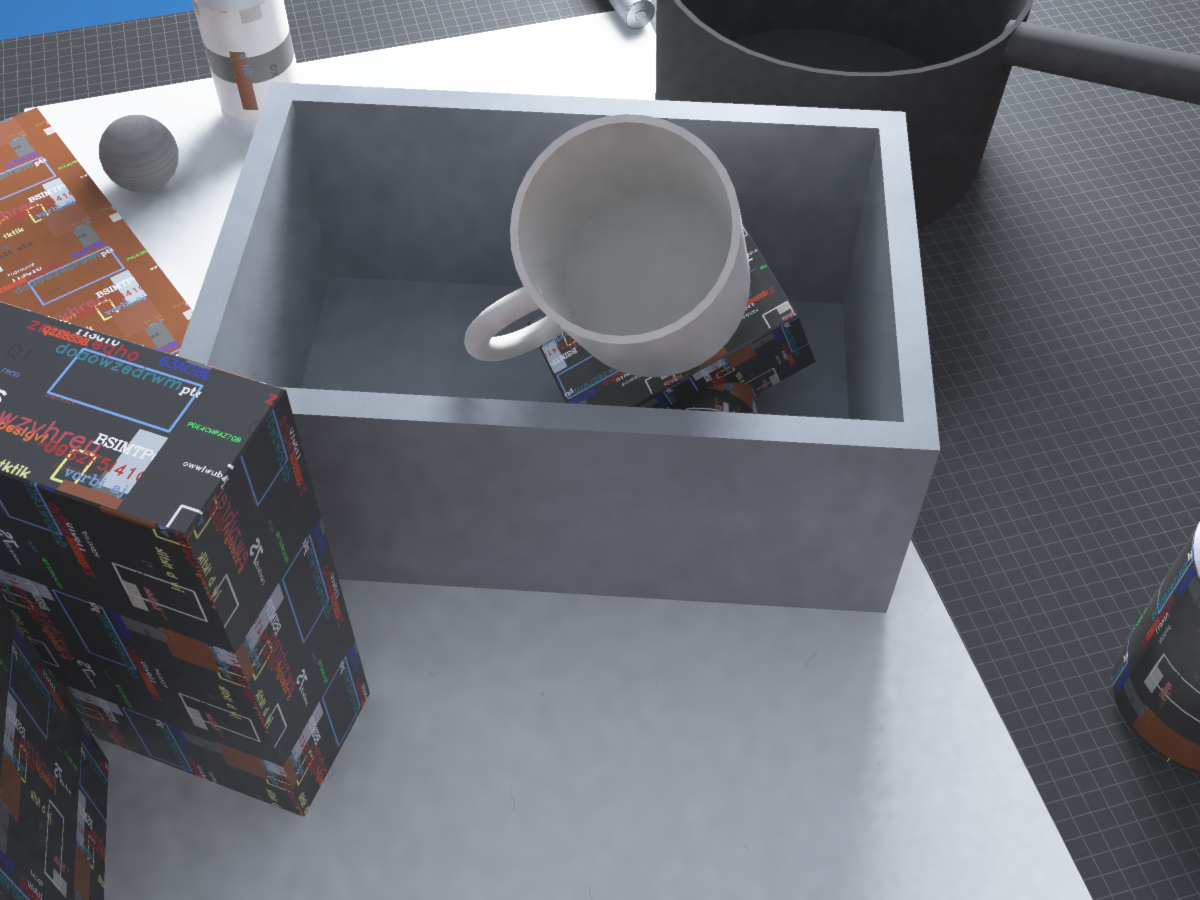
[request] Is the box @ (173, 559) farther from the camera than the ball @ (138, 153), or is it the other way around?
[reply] the ball
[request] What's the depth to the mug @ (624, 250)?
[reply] 608 mm
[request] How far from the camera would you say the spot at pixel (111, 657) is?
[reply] 494 mm
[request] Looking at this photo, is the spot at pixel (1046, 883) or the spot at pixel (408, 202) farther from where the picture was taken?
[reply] the spot at pixel (408, 202)
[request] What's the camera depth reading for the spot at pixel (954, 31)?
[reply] 818 mm
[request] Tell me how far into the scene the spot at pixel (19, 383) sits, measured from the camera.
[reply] 428 mm
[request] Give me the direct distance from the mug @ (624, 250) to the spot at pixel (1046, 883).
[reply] 315 mm
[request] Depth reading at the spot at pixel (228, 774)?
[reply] 548 mm
